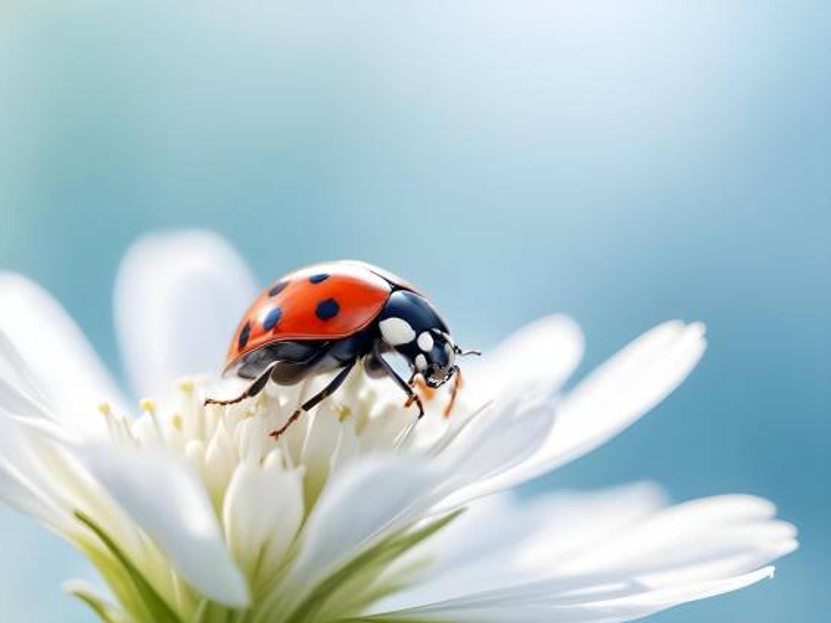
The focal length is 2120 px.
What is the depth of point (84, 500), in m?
0.058
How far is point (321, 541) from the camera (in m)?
0.052
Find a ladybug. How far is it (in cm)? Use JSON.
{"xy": [341, 335], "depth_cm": 6.1}
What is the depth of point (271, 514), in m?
0.054
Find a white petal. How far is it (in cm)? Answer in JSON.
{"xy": [591, 560], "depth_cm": 5.9}
